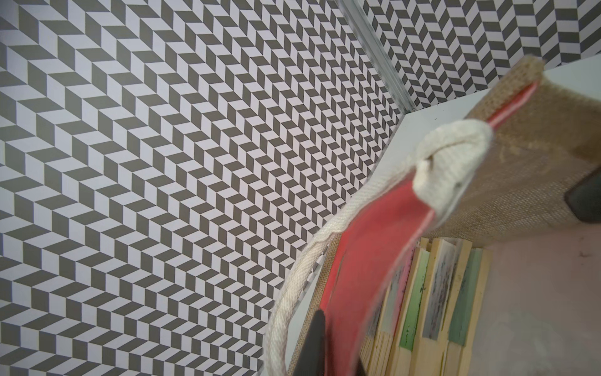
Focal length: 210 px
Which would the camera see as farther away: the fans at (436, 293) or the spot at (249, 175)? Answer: the spot at (249, 175)
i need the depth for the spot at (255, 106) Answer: About 43.8 centimetres.
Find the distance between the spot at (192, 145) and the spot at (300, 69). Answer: 28.9 centimetres or so.
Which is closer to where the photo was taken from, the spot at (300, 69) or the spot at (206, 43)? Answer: I'd say the spot at (206, 43).
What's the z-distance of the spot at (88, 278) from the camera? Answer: Maybe 32.4 centimetres.
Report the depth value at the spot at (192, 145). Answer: I'd estimate 38.4 centimetres.
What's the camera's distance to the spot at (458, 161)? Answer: Approximately 6.2 centimetres.
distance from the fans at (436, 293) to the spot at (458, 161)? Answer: It comes to 24.5 centimetres.
